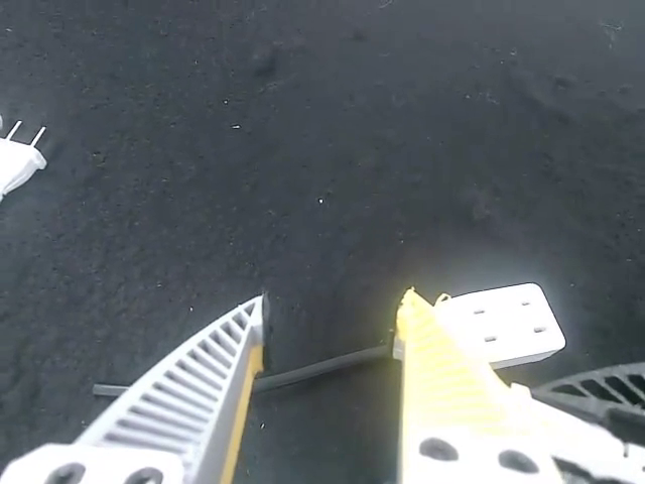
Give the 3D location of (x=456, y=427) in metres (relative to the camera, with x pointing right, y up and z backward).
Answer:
(0.025, -0.033, -0.079)

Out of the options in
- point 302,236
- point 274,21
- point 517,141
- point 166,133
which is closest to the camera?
point 302,236

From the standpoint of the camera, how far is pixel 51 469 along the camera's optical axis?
6.7 cm

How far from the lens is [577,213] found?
25.0cm

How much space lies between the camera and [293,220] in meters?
0.23

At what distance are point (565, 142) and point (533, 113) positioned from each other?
0.03 metres

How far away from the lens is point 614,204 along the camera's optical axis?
0.840 ft

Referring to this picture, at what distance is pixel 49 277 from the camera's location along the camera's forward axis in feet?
0.65

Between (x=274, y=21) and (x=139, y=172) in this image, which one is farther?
(x=274, y=21)

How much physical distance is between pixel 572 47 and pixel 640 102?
0.06m

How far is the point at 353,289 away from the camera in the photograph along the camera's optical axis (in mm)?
211

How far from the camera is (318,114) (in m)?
0.27

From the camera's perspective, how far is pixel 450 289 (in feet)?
0.71

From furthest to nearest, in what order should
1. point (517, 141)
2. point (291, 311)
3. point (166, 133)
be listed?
point (517, 141) > point (166, 133) > point (291, 311)

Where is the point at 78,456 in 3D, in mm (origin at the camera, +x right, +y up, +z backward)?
(-36, -34, -70)

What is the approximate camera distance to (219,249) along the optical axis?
0.21 m

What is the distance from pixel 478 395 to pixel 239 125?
20.6cm

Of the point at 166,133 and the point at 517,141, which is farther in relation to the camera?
the point at 517,141

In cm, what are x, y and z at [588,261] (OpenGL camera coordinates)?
(14.1, -1.3, -23.4)

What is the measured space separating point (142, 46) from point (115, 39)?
0.69 inches

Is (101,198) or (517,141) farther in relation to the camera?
(517,141)

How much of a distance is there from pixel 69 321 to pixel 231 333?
4.54 inches

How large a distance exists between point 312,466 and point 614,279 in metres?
0.17
